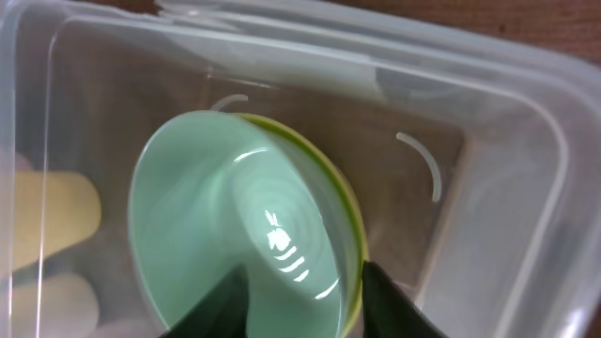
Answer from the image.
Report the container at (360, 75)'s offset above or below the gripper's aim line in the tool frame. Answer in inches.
1.9 inches up

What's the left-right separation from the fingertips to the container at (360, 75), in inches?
1.3 inches right

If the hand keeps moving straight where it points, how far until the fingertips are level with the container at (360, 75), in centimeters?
Roughly 9.4 centimeters

